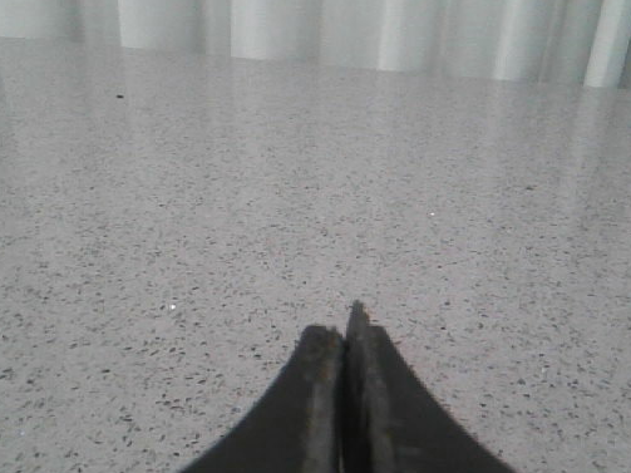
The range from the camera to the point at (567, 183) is 16in.
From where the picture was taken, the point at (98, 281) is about 11in away.
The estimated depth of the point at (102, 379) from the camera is 9in.
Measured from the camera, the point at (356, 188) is 15in away.
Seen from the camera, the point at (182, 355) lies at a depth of 9in.
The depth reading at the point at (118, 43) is 29in.
